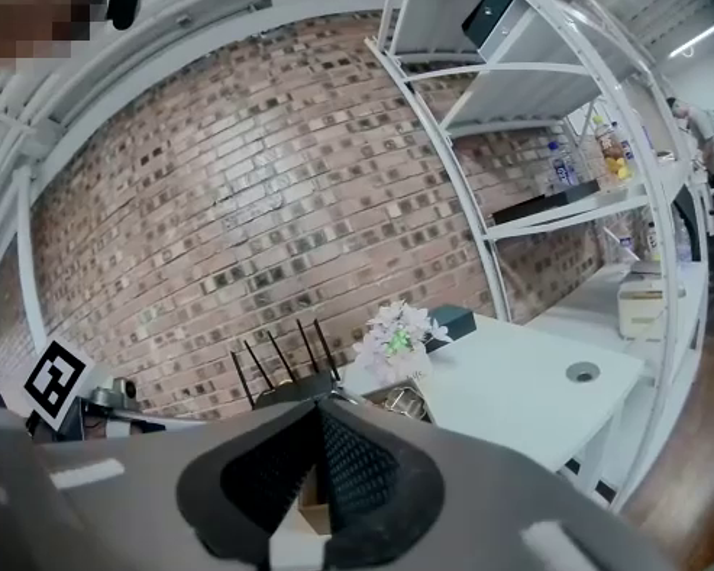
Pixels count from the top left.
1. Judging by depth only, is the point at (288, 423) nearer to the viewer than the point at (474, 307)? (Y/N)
Y
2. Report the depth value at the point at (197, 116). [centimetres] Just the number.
63.7
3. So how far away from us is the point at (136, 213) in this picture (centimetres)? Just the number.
61.7
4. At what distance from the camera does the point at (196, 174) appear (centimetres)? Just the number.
65.3
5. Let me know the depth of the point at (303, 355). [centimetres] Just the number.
73.0
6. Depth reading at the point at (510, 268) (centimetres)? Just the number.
81.9
